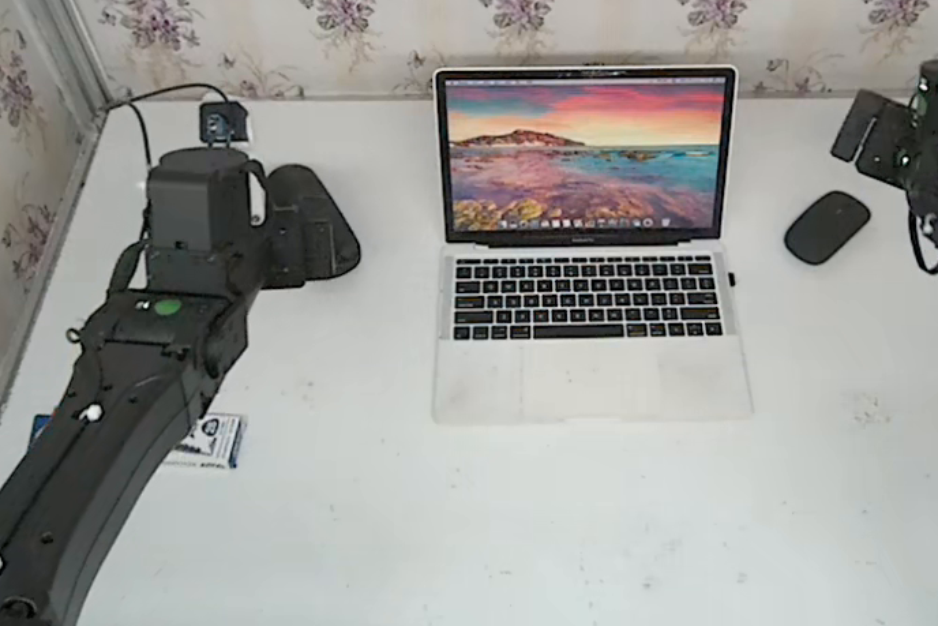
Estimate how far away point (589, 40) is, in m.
1.22
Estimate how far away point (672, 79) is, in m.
0.99
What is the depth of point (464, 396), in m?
0.97
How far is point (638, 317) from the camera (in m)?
1.02
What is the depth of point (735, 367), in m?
0.99
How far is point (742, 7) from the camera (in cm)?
118.6
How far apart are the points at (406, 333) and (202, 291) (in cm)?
40.4
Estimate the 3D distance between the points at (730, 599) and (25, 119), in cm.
89.7
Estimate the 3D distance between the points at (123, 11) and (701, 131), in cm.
69.4
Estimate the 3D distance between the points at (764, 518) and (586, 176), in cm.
37.6
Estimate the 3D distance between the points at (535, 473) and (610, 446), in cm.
7.5
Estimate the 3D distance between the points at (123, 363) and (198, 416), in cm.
5.7
